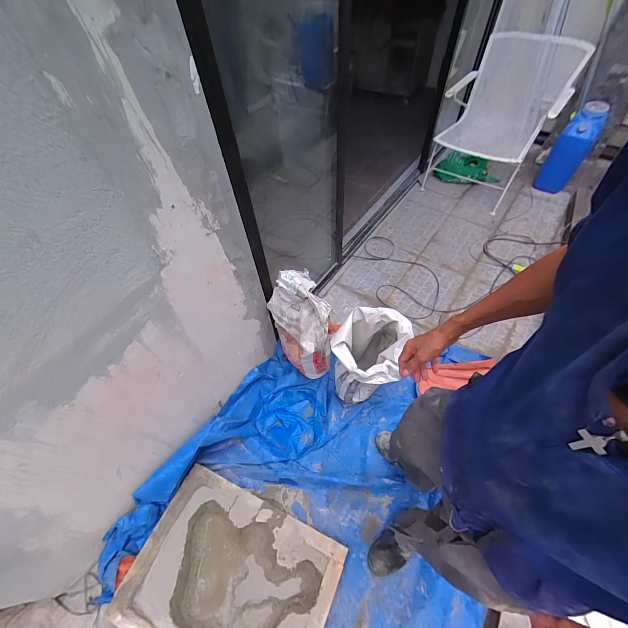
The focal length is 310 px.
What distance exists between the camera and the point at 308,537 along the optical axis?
1.06 m

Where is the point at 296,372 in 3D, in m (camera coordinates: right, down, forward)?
(-0.085, 0.277, 1.440)

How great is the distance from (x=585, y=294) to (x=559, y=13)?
8.888 ft

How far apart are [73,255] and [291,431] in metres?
1.03

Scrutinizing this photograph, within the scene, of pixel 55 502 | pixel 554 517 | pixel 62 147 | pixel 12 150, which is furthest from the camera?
pixel 55 502

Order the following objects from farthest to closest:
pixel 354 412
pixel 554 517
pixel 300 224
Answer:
1. pixel 300 224
2. pixel 354 412
3. pixel 554 517

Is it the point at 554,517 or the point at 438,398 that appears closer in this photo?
the point at 554,517

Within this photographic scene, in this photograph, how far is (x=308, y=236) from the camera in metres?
2.05

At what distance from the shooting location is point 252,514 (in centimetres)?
109.7

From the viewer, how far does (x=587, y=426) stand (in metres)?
0.21

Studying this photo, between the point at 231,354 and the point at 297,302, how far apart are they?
355 mm

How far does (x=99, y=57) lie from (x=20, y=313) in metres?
0.46

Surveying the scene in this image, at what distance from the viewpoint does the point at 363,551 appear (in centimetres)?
106.8

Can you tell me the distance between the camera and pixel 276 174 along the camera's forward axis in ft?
7.97

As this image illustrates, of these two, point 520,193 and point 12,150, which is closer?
point 12,150

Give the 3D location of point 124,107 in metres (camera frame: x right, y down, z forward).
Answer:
(-0.342, -0.371, 0.552)

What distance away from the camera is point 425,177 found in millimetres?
2247

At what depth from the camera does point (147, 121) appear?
59.5cm

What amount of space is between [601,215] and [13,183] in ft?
2.40

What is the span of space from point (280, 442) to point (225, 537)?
0.37m

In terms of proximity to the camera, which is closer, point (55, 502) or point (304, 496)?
point (55, 502)

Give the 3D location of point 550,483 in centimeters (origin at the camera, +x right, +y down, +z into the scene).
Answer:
(19.6, 14.2, 26.2)

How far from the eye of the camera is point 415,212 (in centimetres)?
208.0
